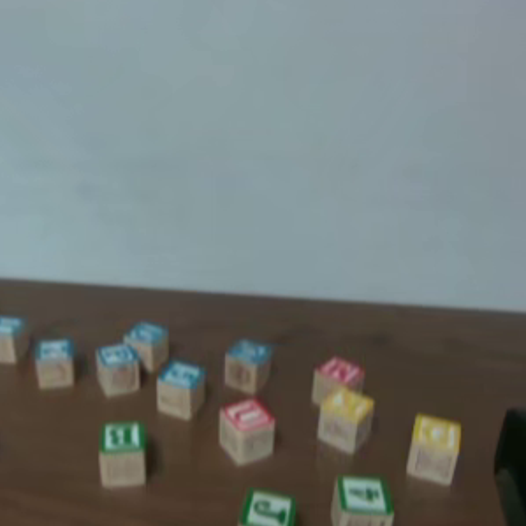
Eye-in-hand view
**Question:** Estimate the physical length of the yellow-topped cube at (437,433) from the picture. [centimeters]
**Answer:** 4 centimeters.

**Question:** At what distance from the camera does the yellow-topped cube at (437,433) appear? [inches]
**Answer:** 16 inches.

